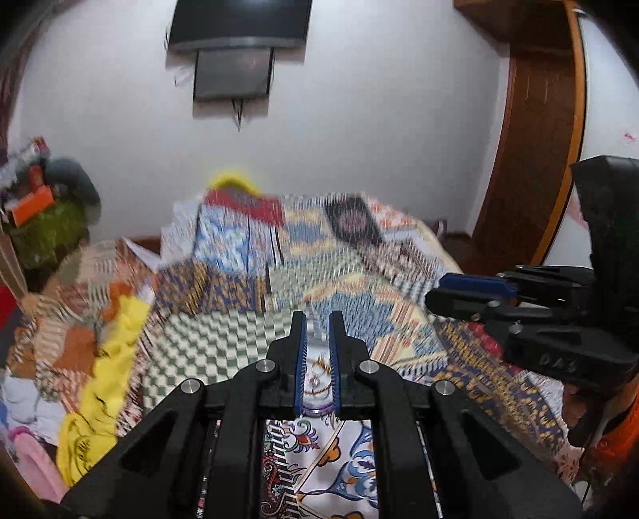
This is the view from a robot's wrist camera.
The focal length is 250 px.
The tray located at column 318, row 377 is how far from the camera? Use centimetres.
28 centimetres
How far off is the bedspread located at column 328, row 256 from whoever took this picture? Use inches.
23 inches
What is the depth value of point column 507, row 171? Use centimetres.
151 centimetres
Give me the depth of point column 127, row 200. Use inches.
44 inches
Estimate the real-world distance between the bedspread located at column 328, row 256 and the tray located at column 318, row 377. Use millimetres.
349 millimetres
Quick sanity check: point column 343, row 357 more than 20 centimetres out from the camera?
No
